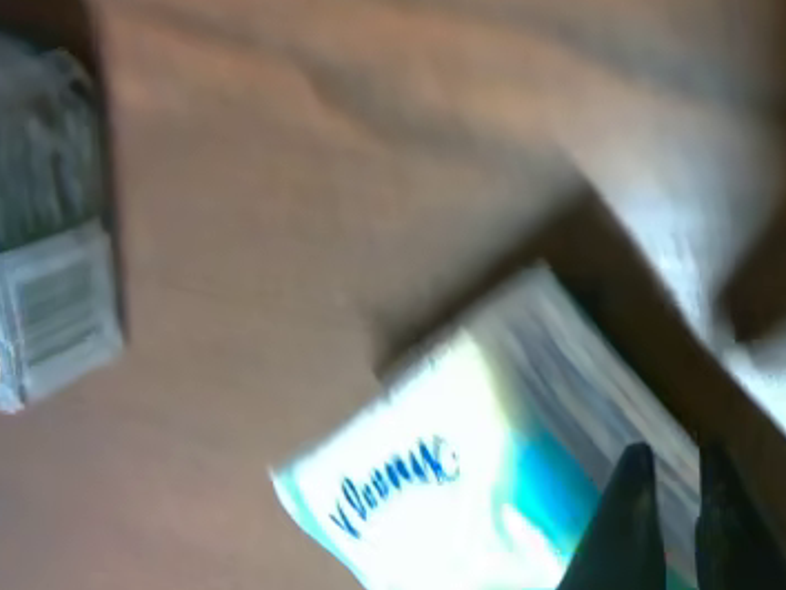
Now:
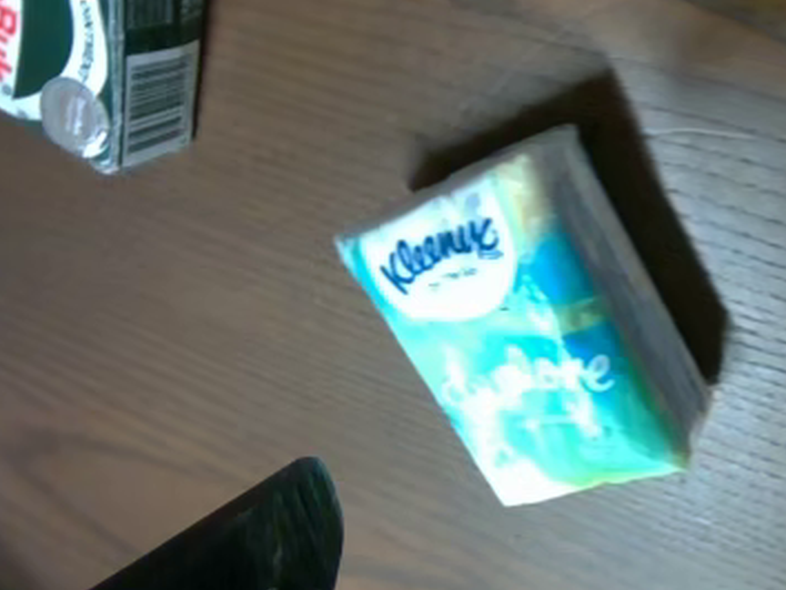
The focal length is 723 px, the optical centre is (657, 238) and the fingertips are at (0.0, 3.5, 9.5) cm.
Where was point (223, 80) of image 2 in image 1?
[144, 263]
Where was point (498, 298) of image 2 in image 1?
[477, 535]
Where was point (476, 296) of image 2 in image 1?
[448, 535]
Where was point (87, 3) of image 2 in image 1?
out of view
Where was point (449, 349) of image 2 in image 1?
out of view
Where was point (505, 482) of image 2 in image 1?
out of view
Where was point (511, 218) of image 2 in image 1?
[475, 428]
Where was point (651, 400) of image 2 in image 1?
out of view
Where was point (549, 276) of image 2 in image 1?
[536, 496]
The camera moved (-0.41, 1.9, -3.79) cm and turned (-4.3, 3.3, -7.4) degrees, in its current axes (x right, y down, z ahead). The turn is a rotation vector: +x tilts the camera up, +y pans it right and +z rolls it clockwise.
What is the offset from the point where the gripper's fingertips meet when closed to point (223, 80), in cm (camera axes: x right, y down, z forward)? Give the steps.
In image 1: (144, 263)
Lens distortion: small
Without the rotation = (144, 263) rotated by (4.3, -3.3, 7.4) degrees = (81, 136)
Shift in x = 81 − 223 = -142 px
Pixels from centre = 81 − 657 = -576 px
Depth = (focal length × move right − pixels from centre × move ahead) / shift = (723 × (-0.41) − (-576) × (-3.79)) / (-142) = (-296.43 − 2183.04) / (-142) = -2479.47 / (-142) = 17.5 cm
Right of the camera = (x − centre x) × depth / focal length = (223 − 657) × 17.5 / 723 = -10.5 cm
Down from the camera = (y − centre y) × depth / focal length = (80 − 238) × 17.5 / 723 = -3.8 cm
Offset = (right, down, depth) − fingertips = (-10.5, -3.8, 17.5) − (0.0, 3.5, 9.5) = (-10.5, -7.3, 8.0) cm
Between the fingers? no
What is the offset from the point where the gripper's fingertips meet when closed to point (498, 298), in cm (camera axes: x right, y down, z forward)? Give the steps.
In image 1: (477, 535)
Lens distortion: small
Without the rotation = (477, 535) rotated by (4.3, -3.3, 7.4) degrees = (404, 450)
Shift in y = 450 − 298 = 152 px
Pixels from centre = 450 − 238 = 212 px
Depth = (focal length × move down − pixels from centre × move ahead) / shift = (723 × 1.9 − 212 × (-3.79)) / 152 = (1373.7 − (-803.48)) / 152 = 2177.18 / 152 = 14.3 cm
Right of the camera = (x − centre x) × depth / focal length = (498 − 657) × 14.3 / 723 = -3.1 cm
Down from the camera = (y − centre y) × depth / focal length = (298 − 238) × 14.3 / 723 = 1.2 cm
Offset = (right, down, depth) − fingertips = (-3.1, 1.2, 14.3) − (0.0, 3.5, 9.5) = (-3.1, -2.3, 4.8) cm
Between the fingers? no
